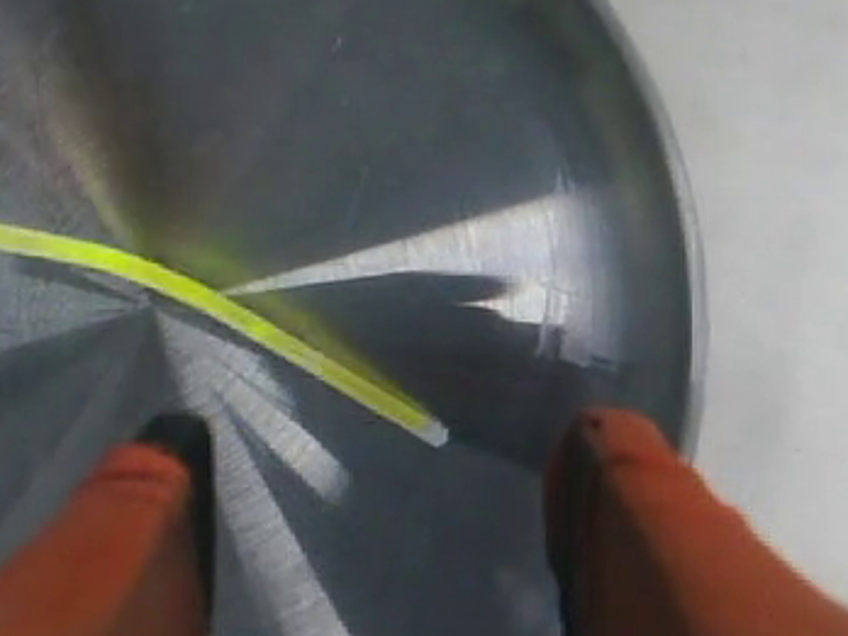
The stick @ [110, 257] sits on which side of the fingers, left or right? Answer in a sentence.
To grasp the stick @ [110, 257], the jaws have to slide left.
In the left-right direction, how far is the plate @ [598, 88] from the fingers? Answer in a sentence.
Laterally, the plate @ [598, 88] lies away from the gripper tips by 0.047 meters right.
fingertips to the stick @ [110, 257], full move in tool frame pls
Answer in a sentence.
The hand-frame displacement from the fingertips to the stick @ [110, 257] is 0.067 meters left, 0.046 meters down and 0.165 meters forward.
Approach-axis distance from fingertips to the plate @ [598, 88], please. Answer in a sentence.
To be level with the plate @ [598, 88], the gripper must still advance 0.155 meters.
